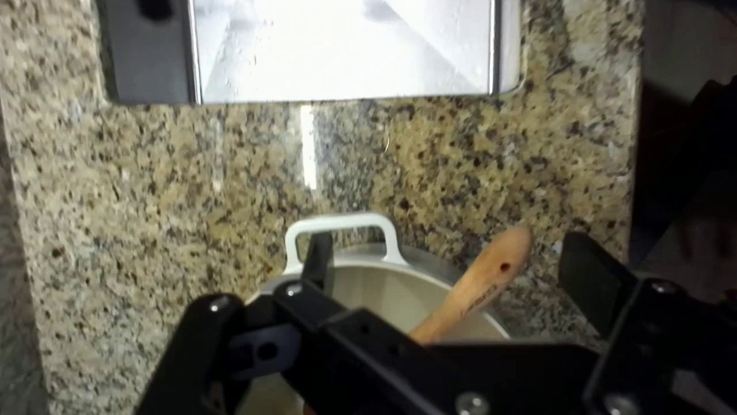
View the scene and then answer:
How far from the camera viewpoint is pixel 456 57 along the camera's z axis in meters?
0.355

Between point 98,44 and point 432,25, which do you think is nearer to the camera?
point 432,25

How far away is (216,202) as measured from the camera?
415 millimetres

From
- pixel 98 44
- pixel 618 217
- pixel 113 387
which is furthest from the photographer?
pixel 113 387

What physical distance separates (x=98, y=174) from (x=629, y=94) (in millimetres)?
496

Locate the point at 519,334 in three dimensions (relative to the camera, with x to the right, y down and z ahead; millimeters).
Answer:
(135, 115, 384)

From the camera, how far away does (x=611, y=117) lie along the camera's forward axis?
1.115ft

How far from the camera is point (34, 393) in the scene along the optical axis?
0.483 meters

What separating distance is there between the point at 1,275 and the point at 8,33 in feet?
0.813

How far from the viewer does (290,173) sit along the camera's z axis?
1.300 feet

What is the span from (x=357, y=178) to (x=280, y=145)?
79 mm

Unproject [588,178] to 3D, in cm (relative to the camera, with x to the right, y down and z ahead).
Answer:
(18.0, -2.5, 35.1)

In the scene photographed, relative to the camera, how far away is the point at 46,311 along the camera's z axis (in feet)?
1.560

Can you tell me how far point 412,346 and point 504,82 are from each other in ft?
1.026

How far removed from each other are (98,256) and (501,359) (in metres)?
0.481

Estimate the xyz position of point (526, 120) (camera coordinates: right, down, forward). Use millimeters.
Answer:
(129, -73, 352)

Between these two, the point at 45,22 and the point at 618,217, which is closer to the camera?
the point at 618,217

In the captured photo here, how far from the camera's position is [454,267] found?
1.228 ft

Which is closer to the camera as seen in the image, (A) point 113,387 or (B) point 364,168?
(B) point 364,168

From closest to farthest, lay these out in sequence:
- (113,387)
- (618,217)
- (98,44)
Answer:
(618,217), (98,44), (113,387)

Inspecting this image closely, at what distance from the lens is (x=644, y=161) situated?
3.689 ft

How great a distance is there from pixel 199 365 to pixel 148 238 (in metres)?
0.400

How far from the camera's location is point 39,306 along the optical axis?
0.475m
